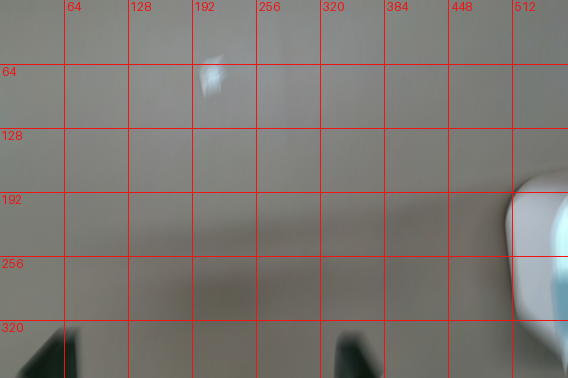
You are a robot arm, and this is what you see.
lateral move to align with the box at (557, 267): Right by 12.8 inches
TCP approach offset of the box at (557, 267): 10.3 inches
